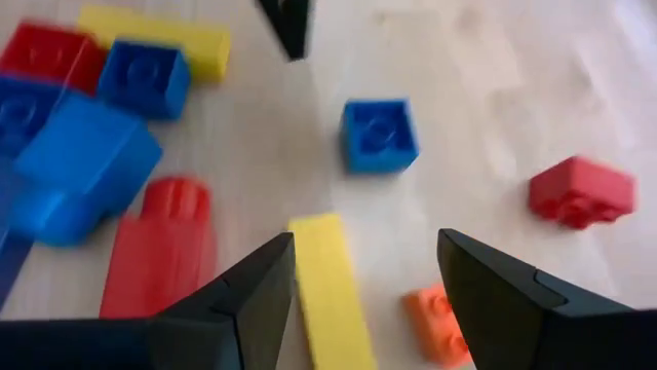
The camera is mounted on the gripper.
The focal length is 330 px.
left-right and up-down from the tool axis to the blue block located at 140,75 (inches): left: 4 / up: 2
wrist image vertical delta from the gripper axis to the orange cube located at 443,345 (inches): down: 2
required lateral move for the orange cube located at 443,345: right
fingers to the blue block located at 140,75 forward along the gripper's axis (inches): 2
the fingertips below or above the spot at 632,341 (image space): above
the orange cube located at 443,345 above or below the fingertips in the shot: below
